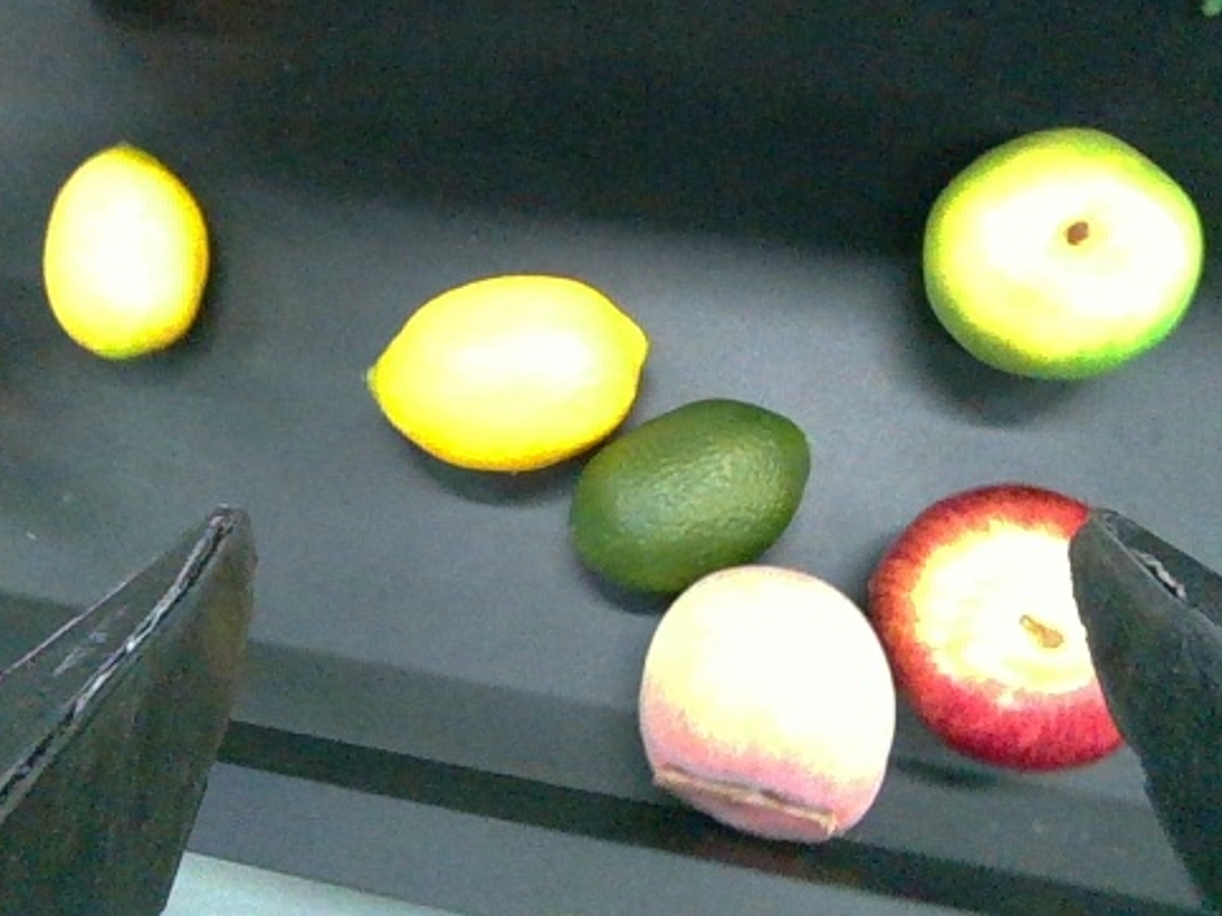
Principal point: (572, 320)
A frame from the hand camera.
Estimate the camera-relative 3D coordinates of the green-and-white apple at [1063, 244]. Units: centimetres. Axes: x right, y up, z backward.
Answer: (15.1, 2.4, -30.7)
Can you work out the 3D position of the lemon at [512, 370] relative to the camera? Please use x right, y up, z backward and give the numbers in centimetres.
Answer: (-1.8, -1.6, -32.1)
